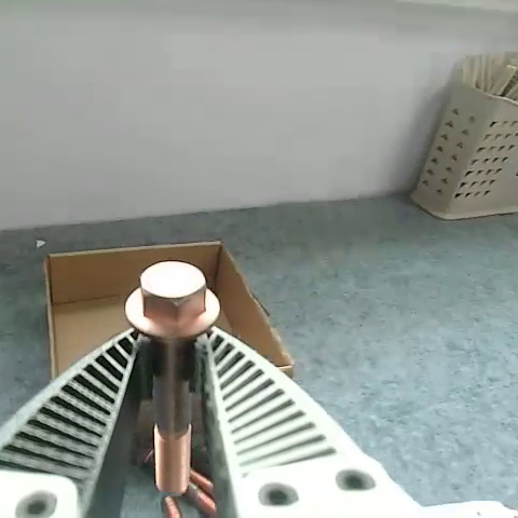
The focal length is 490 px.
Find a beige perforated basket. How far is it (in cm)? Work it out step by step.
Location: (475, 175)
Edges: (459, 218), (504, 98)
Apparent span = √((504 − 459)² + (218 − 98)²) = 128 px
Real span ≈ 15.6 cm
Distance = focal length × real span ÷ apparent span = 490 × 15.6 ÷ 128 = 59.7 cm
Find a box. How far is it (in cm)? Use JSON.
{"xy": [92, 283], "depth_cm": 41.5}
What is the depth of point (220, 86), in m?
0.495
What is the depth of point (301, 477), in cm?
7.5
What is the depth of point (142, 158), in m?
0.510
